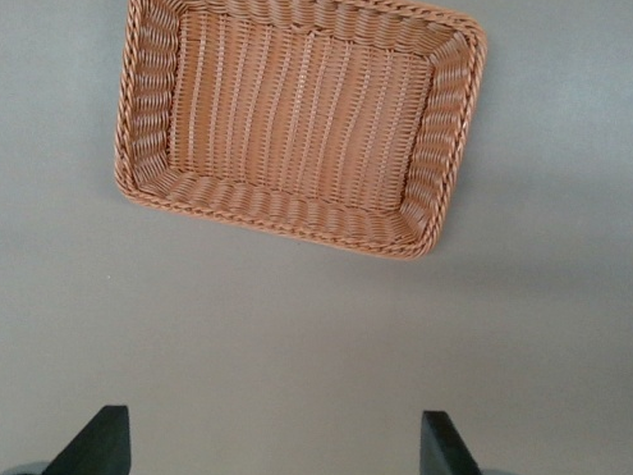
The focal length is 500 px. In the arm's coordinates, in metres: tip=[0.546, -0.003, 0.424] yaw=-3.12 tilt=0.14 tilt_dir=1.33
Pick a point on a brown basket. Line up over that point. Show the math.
Brown basket: pixel (296, 106)
Going straight down, the gripper lands at: (309, 232)
Offset right in the picture ≈ -0.013 m
Offset up in the picture ≈ 0.131 m
Picture right, in the arm's axes = (cos(yaw), sin(yaw)) = (cos(-3.12), sin(-3.12)) = (-1.000, -0.022)
Picture up, in the arm's axes = (-sin(yaw), cos(yaw)) = (0.022, -1.000)
Move = offset right × picture right + offset up × picture up = -0.013 × (-1.000, -0.022) + 0.131 × (0.022, -1.000) = (0.016, -0.131) m
New position = tip + move = (0.546, -0.003) + (0.016, -0.131) = (0.562, -0.134) m
Distance to move = √(0.016² + (-0.131)²) = 0.132 m
Already lined up (within 0.02 m)? 0.132 ≥ 0.02, so no
